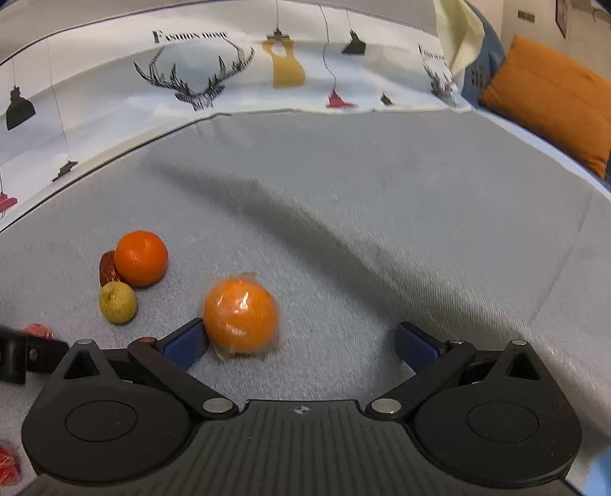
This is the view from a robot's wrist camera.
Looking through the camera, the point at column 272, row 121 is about 35.2 cm away.
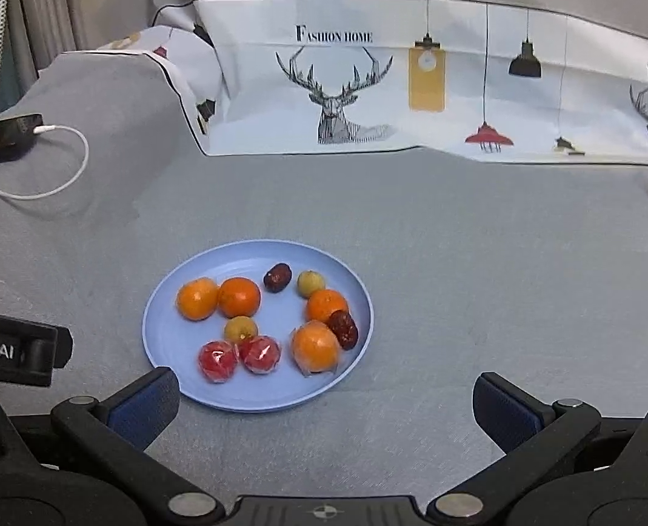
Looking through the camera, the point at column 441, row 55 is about 67.0 cm away.
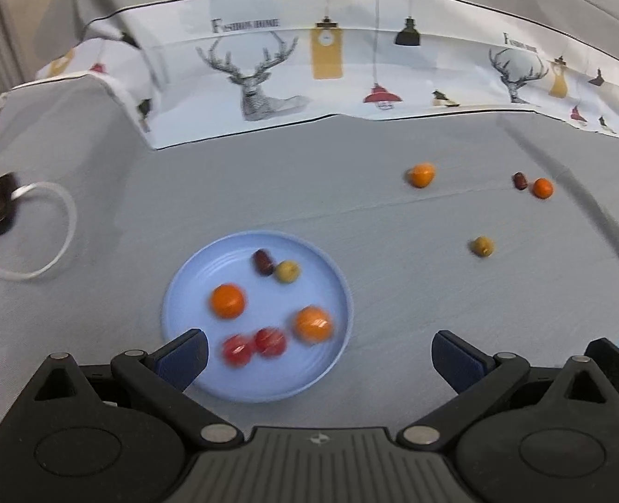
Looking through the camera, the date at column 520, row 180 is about 50.8 cm away.
